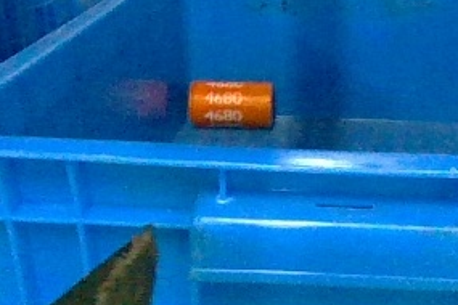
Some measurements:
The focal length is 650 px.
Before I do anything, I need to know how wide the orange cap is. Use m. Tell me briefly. A grasp on the orange cap requires a jaw opening of about 0.043 metres.
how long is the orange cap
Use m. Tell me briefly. The longest side of the orange cap is approximately 0.080 metres.
